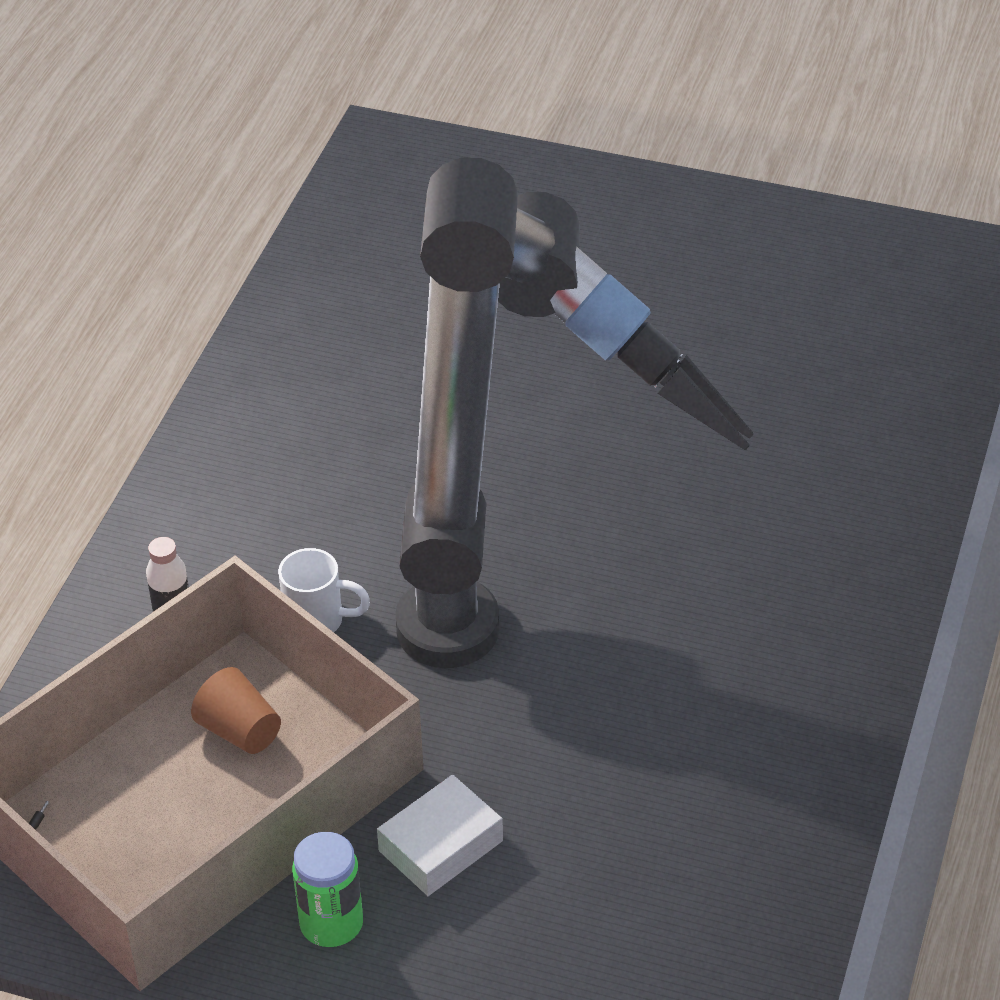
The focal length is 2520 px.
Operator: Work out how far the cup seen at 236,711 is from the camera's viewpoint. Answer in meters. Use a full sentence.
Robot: Measured from the camera, the cup seen at 236,711 is 2.74 metres away.
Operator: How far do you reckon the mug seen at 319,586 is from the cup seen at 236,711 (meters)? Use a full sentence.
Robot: The mug seen at 319,586 and the cup seen at 236,711 sit about 0.24 metres from each other.
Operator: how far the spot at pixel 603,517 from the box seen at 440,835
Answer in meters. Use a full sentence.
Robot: The direct distance between the spot at pixel 603,517 and the box seen at 440,835 works out to 0.53 metres.
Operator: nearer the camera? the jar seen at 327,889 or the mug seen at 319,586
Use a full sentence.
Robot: Between the mug seen at 319,586 and the jar seen at 327,889, the nearer to the camera turns out to be the jar.
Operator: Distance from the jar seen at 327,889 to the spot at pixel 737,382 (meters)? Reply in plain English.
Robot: Straight-line distance, the spot at pixel 737,382 to the jar seen at 327,889: 0.97 metres.
